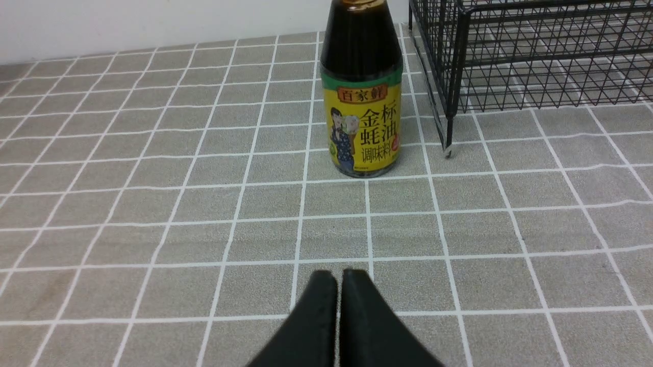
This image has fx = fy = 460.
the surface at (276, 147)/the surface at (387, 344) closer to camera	The surface at (387, 344).
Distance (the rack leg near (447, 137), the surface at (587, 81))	18 centimeters.
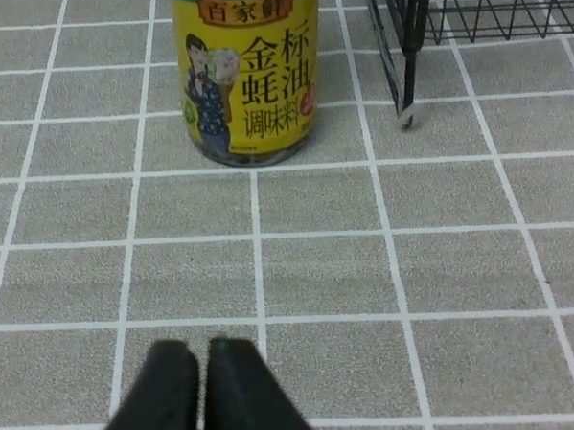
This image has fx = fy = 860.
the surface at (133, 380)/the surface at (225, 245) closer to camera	The surface at (133, 380).
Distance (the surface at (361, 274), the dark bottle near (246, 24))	10 centimeters.
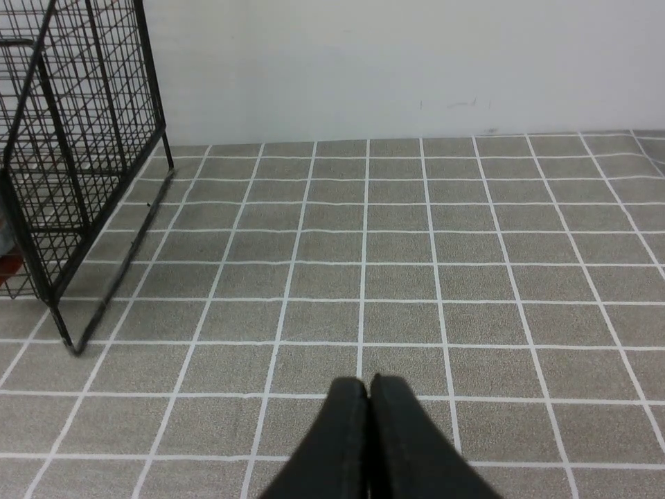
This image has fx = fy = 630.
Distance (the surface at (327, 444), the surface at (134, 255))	38 centimeters.
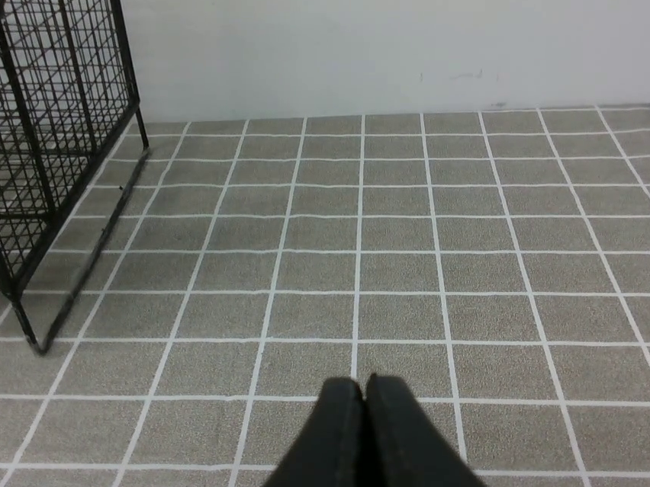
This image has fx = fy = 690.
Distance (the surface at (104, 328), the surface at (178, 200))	13 centimeters.
